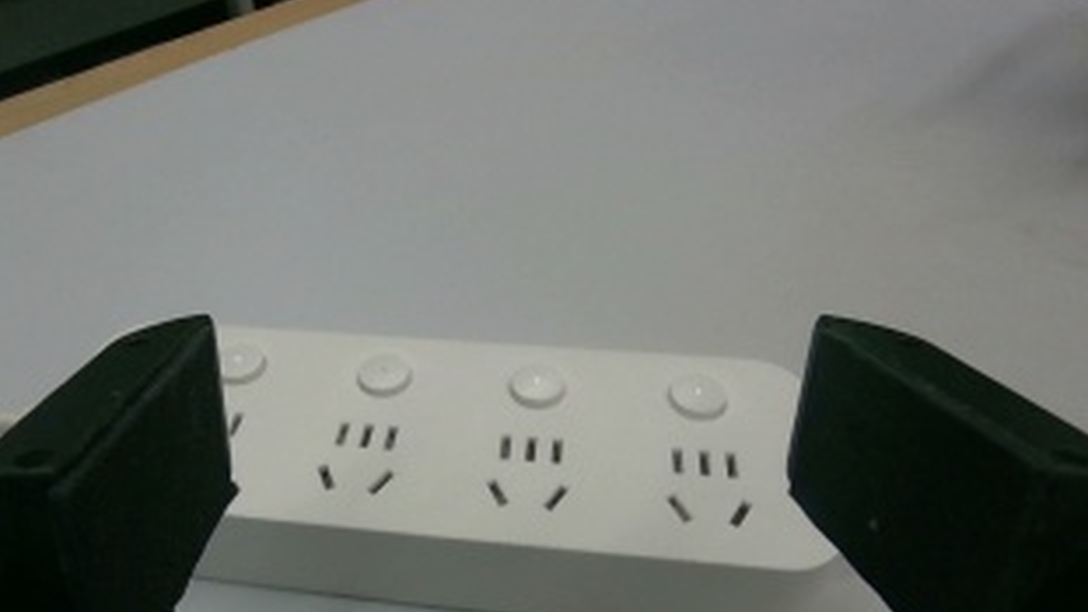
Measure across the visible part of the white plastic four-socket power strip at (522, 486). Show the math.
Physical span ≈ 7.5 cm
Endpoints: (513, 611), (533, 346)
Span in the image = √((533 − 513)² + (611 − 346)²) = 266 px
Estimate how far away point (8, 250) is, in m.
0.330
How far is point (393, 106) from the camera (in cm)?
41.6
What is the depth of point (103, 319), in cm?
29.1
